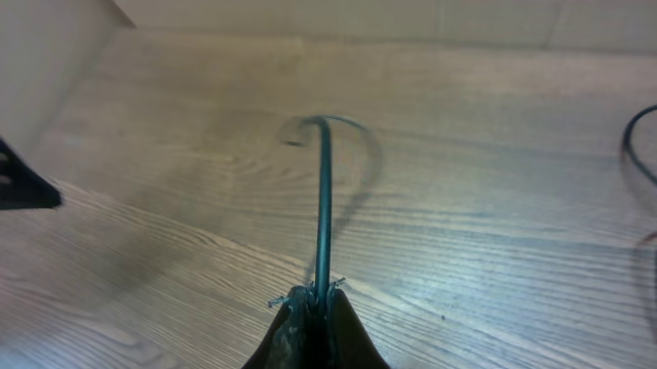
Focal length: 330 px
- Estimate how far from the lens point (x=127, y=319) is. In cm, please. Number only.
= 45.5
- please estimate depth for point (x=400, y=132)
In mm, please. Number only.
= 460
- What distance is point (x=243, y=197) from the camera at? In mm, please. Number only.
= 485
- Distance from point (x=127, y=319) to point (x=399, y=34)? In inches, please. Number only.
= 22.7
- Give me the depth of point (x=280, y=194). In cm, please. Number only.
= 47.1
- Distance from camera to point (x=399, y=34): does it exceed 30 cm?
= Yep
